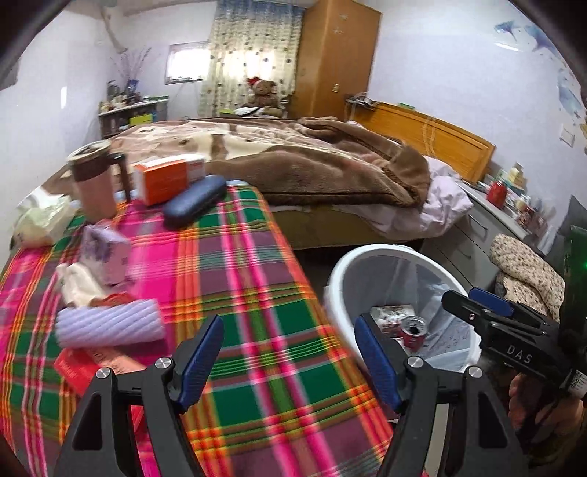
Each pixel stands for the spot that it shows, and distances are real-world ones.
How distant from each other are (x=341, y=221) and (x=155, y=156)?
76.5 cm

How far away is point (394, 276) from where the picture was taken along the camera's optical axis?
0.35 m

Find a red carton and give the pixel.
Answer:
(79, 363)

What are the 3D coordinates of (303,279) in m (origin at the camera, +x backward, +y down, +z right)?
(-0.270, 0.026, 0.015)

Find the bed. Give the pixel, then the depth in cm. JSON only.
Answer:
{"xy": [293, 172], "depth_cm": 63.4}

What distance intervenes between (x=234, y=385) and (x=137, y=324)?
9.8 cm

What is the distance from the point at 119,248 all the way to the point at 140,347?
0.356 ft

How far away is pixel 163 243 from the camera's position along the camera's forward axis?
0.908 ft

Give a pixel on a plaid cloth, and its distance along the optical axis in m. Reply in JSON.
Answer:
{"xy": [238, 293], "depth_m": 0.234}

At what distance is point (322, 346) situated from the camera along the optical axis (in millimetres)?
202

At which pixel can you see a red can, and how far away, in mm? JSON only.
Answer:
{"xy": [414, 330], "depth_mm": 301}

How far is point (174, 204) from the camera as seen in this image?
310 millimetres

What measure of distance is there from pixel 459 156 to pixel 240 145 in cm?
114.7

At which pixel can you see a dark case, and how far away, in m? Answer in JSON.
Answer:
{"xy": [194, 200], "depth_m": 0.329}

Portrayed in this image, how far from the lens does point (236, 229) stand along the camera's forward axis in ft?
1.05

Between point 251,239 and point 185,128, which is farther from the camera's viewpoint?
point 185,128

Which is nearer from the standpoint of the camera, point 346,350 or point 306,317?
point 346,350

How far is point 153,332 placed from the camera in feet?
0.53

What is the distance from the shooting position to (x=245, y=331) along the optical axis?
0.20 metres

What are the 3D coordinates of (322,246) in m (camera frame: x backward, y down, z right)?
(-0.759, -0.039, 0.105)

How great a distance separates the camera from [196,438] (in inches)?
4.70

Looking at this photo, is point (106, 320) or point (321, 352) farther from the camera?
point (321, 352)

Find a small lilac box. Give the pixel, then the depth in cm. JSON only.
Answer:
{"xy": [104, 253], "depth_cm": 18.0}
